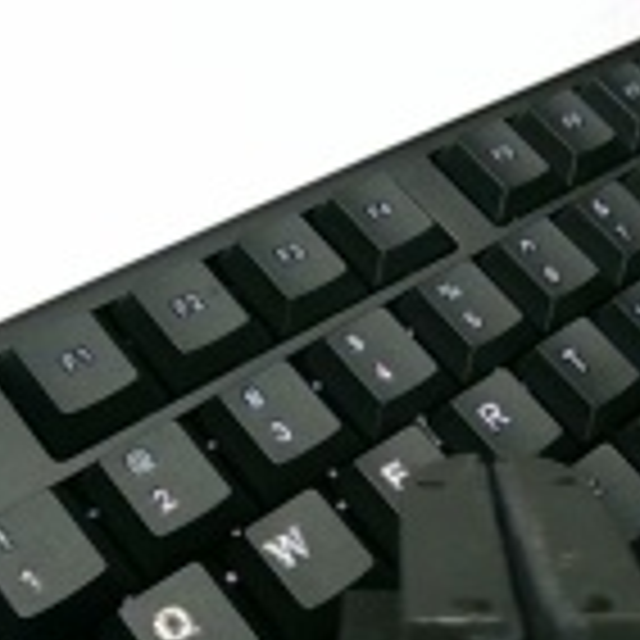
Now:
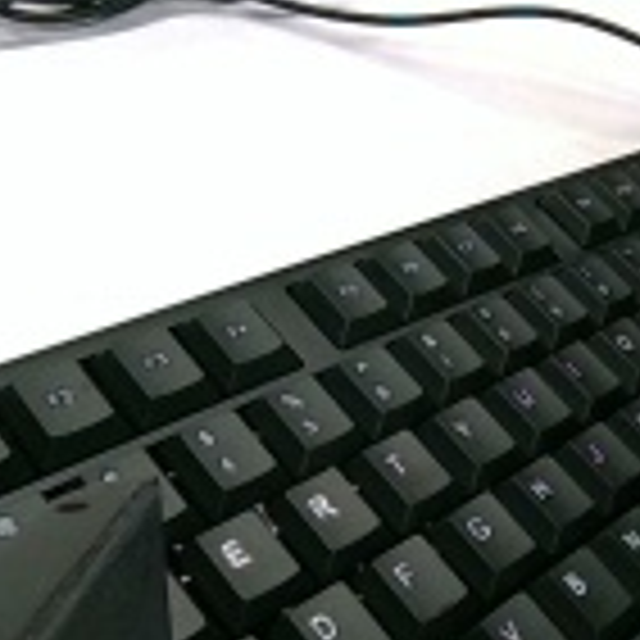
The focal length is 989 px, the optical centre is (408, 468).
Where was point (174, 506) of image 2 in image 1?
[328, 426]
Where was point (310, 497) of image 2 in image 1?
[480, 404]
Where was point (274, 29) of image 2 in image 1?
out of view
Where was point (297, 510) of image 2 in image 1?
[465, 421]
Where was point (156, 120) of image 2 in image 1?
out of view
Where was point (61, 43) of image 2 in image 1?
out of view
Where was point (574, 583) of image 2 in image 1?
out of view
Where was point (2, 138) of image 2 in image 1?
[94, 4]
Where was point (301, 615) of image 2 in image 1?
hidden
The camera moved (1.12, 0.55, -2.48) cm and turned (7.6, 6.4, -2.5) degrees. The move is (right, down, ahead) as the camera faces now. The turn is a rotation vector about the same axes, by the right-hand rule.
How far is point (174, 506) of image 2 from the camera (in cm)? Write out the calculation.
Match in image 1: (328, 426)
Lens distortion: small
Without the rotation = (328, 426) rotated by (-7.6, -6.4, 2.5) degrees = (214, 552)
Shift in y = 552 - 506 = 46 px
Pixels from centre = 552 - 468 = 84 px
Depth = (focal length · move down - pixels from centre · move ahead) / shift = (989 · 0.55 - 84 · (-2.48)) / 46 = (543.95 - (-208.32)) / 46 = 752.27 / 46 = 16.4 cm
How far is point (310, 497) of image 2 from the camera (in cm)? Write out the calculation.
Match in image 1: (480, 404)
Lens distortion: small
Without the rotation = (480, 404) rotated by (-7.6, -6.4, 2.5) degrees = (369, 536)
Shift in x = 369 - 310 = 59 px
Pixels from centre = 369 - 408 = -39 px
Depth = (focal length · move right - pixels from centre · move ahead) / shift = (989 · 1.12 - (-39) · (-2.48)) / 59 = (1107.68 - 96.72) / 59 = 1010.96 / 59 = 17.1 cm
